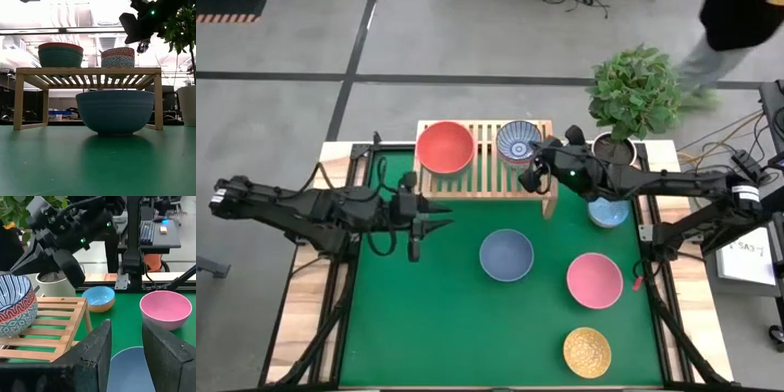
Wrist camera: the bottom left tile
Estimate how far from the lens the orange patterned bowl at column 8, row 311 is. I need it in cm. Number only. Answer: 30
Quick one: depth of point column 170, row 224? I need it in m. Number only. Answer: 1.31
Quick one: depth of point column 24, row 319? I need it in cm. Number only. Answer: 33
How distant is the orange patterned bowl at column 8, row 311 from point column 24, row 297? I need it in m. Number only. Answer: 0.03
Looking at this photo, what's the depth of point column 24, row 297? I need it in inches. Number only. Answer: 12
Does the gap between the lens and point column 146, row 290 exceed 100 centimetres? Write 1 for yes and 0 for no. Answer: 0
